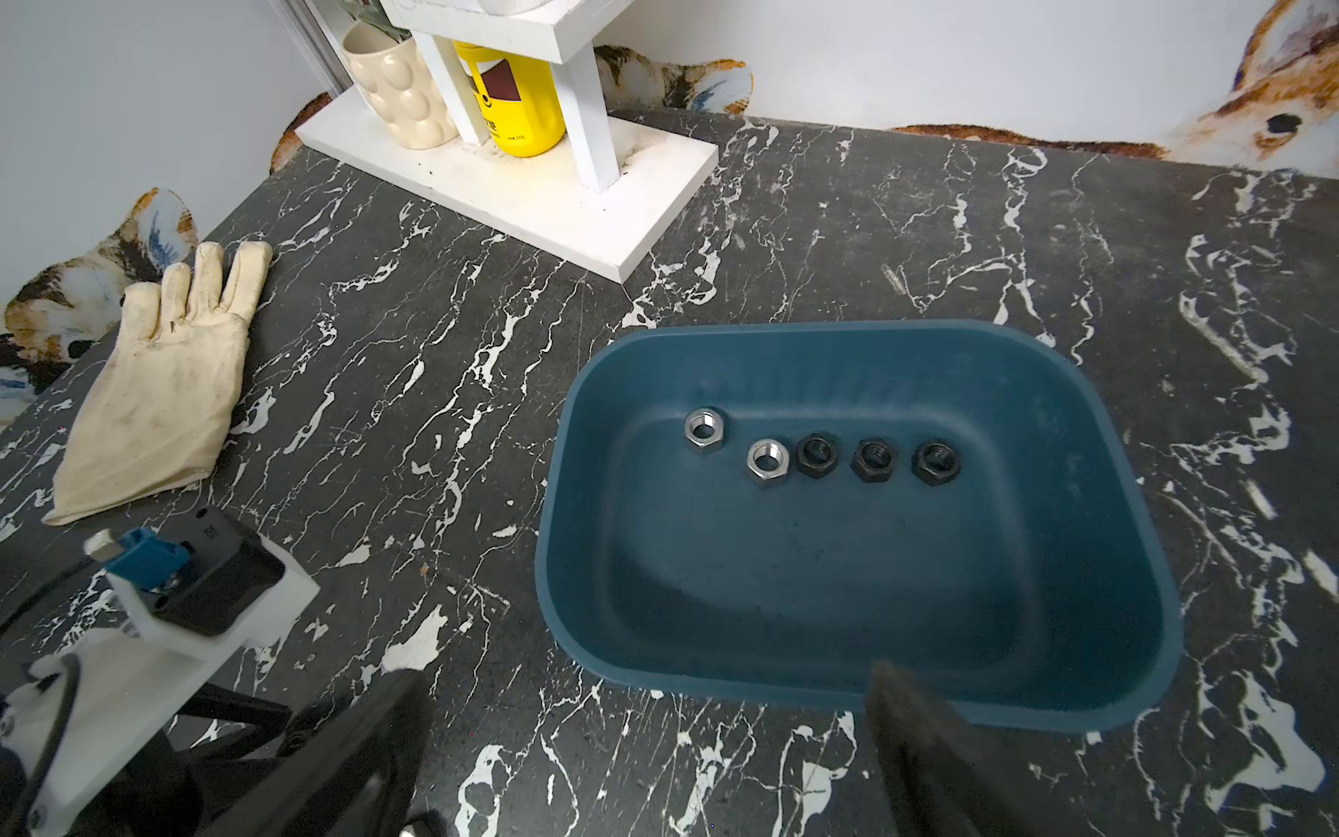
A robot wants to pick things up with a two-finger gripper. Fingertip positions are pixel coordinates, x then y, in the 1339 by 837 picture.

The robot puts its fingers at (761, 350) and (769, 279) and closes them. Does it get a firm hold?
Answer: No

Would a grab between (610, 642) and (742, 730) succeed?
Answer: No

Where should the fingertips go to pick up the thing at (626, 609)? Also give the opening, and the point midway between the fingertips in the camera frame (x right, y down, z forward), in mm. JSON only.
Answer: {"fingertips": [[614, 745], [726, 627]], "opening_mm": 65, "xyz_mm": [10, 106, 205]}

